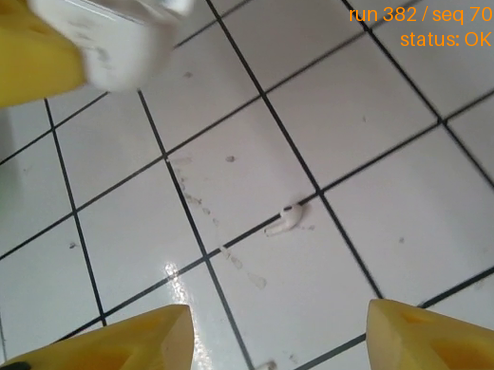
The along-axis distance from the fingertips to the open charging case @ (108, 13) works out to 59 millimetres.
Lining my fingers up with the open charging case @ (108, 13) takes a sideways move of 52 millimetres left.
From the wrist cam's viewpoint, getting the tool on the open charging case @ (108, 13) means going up.
